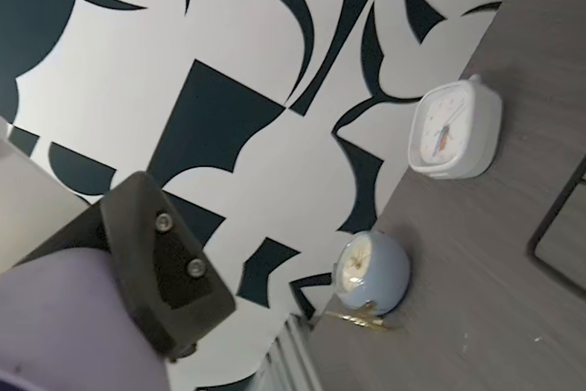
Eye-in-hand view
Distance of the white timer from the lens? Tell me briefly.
It's 51.0 cm away.
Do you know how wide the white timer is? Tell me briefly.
roughly 9.5 cm
